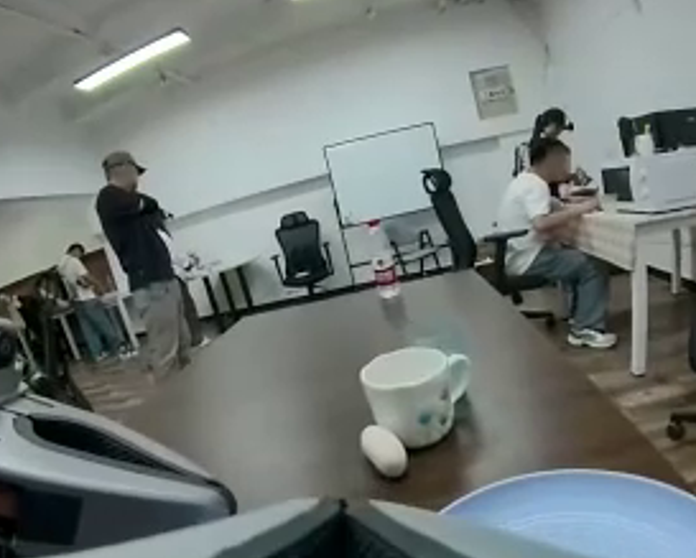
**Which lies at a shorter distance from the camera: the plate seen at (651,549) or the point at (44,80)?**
The plate seen at (651,549)

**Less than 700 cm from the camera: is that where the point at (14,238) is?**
Yes

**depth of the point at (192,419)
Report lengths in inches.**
Approximately 23.5 in

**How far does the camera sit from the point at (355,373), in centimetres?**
Approximately 63.9 cm

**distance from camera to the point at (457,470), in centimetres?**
Approximately 35.0 cm

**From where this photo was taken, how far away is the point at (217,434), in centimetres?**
Approximately 53.0 cm

